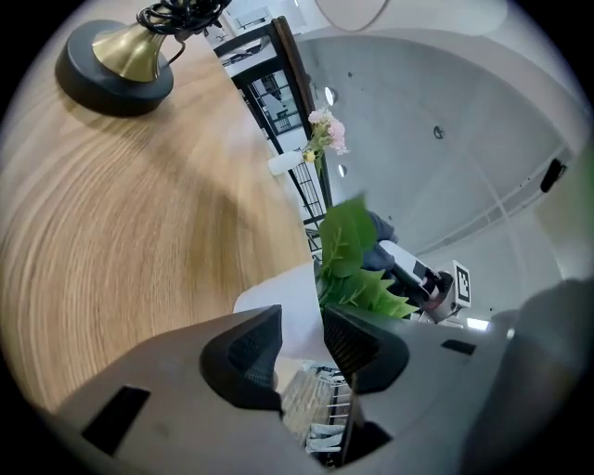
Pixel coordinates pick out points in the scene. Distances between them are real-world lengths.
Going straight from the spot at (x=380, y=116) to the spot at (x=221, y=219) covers 4508 mm.
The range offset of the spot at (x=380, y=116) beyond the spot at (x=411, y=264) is 2494 mm.
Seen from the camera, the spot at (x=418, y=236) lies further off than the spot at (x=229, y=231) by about 3094 mm.
